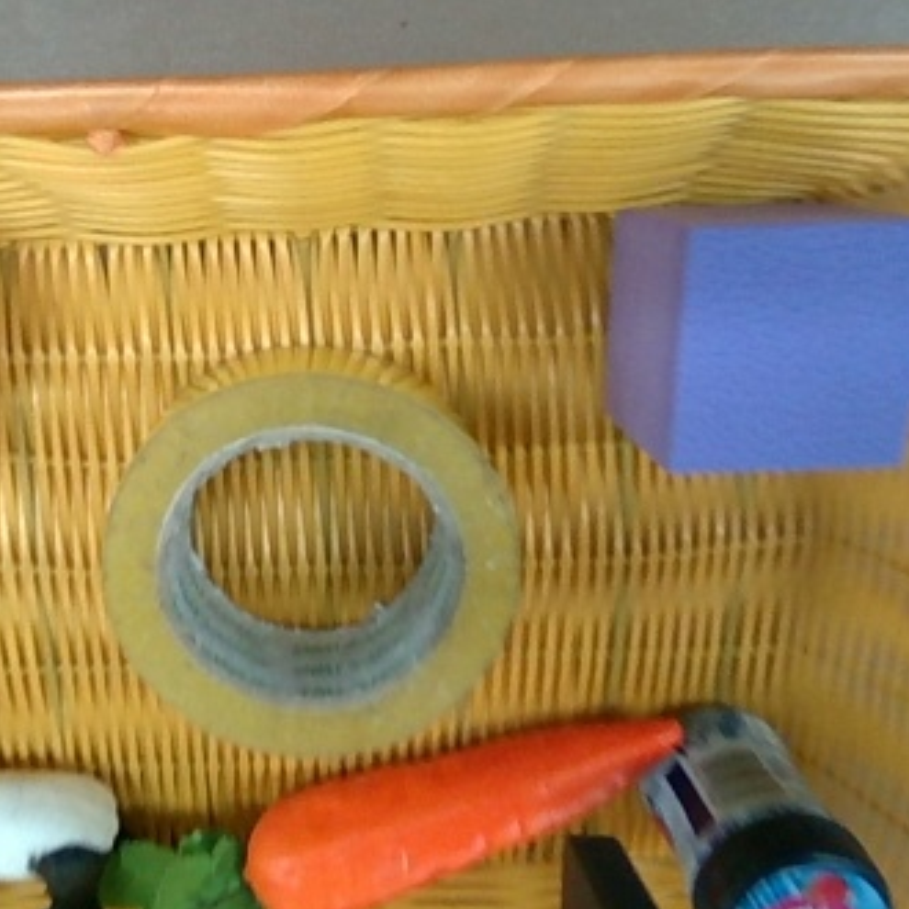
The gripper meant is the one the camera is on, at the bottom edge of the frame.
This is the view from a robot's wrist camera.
| the tape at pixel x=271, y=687 distance along gripper axis (centimeters) | 14.1 |
| the basket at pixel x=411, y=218 offset from the gripper tips along pointing direction (centimeters) | 15.2 |
| Wrist-cam up/down from the gripper axis toward the basket | up |
| left or right from the fingertips to the basket | right |
